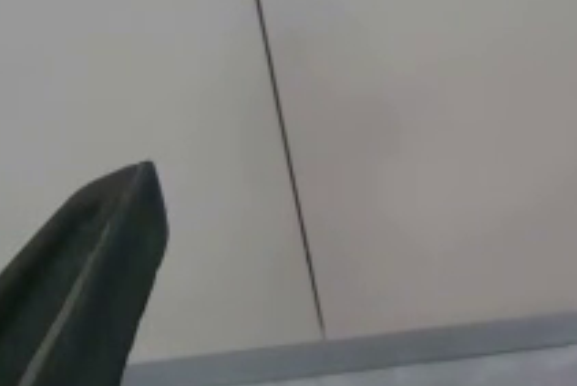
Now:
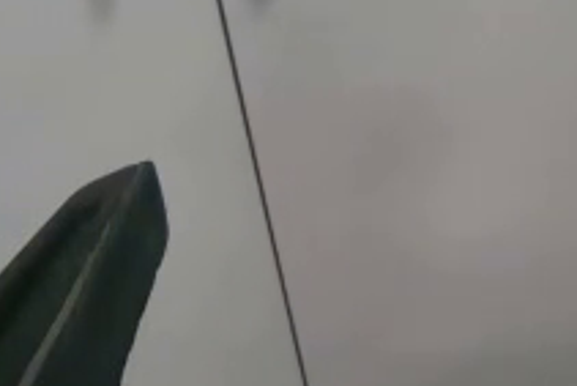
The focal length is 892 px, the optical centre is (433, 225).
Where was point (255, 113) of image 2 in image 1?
[270, 8]
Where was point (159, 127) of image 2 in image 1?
[190, 20]
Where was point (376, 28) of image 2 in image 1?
out of view
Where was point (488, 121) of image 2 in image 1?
[466, 19]
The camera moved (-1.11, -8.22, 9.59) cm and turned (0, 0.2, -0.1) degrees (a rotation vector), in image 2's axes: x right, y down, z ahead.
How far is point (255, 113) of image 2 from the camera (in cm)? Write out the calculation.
Match in image 1: (270, 8)
Lens distortion: small
Corrected for the turn = (270, 8) rotated by (0, -0.2, 0.1) degrees = (267, 8)
Shift in y = 8 − 113 = -105 px
Pixels from centre = 8 − 225 = -217 px
Depth = (focal length × move down − pixels from centre × move ahead) / shift = (892 × (-8.22) − (-217) × 9.59) / (-105) = (-7332.24 − (-2081.03)) / (-105) = -5251.21 / (-105) = 50.0 cm
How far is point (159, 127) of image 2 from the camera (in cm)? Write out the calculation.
Match in image 1: (190, 20)
Lens distortion: small
Corrected for the turn = (190, 20) rotated by (0, -0.2, 0.1) degrees = (187, 19)
Shift in y = 19 − 127 = -108 px
Pixels from centre = 19 − 225 = -206 px
Depth = (focal length × move down − pixels from centre × move ahead) / shift = (892 × (-8.22) − (-206) × 9.59) / (-108) = (-7332.24 − (-1975.54)) / (-108) = -5356.7 / (-108) = 49.6 cm
